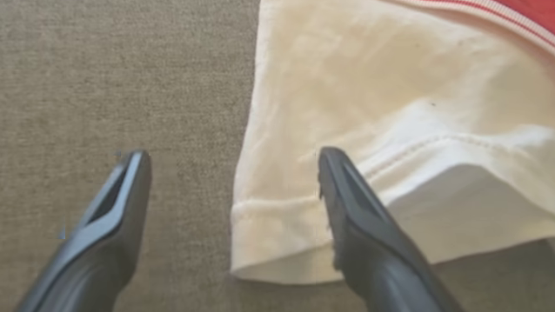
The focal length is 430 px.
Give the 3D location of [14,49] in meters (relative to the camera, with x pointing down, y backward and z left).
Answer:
(-0.032, -0.118, 0.079)

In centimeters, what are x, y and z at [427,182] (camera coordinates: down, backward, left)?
(0.7, -11.7, -3.9)

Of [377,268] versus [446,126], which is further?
[446,126]

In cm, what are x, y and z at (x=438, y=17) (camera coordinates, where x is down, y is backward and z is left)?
(-5.1, -15.8, -5.9)

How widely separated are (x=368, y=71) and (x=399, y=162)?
0.039 metres

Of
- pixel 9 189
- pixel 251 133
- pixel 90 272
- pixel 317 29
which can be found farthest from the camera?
pixel 317 29

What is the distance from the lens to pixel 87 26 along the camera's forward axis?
0.129 m

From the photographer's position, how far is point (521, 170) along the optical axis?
12.3cm

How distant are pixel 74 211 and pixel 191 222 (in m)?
0.031

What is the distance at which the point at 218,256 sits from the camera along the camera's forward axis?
0.374ft

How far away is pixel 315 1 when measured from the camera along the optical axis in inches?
6.14

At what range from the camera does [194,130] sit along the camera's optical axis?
125 mm

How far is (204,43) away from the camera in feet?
0.459

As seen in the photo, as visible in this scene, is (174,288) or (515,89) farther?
(515,89)

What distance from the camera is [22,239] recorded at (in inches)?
3.91

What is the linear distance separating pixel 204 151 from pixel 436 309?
0.247ft

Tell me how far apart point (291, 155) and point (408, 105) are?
0.045m

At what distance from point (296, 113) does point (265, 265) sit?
1.88 inches

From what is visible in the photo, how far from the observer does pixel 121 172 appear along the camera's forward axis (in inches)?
3.61

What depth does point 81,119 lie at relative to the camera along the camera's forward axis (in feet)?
0.379

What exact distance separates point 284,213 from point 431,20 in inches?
3.66

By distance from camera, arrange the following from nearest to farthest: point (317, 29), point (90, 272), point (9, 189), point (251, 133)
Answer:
1. point (90, 272)
2. point (9, 189)
3. point (251, 133)
4. point (317, 29)

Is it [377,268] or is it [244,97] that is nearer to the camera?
[377,268]
